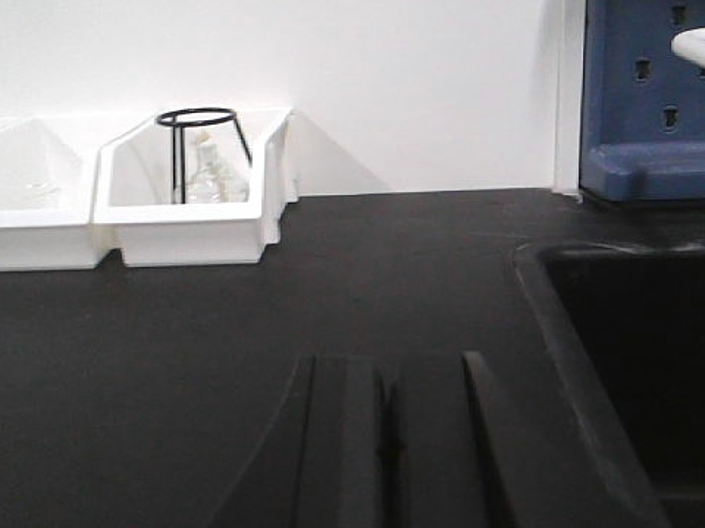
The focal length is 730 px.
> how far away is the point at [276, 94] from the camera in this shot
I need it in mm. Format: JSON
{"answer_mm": 843}
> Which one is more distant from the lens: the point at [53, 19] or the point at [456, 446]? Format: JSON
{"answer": "point at [53, 19]"}
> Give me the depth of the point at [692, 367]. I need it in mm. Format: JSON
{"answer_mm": 694}
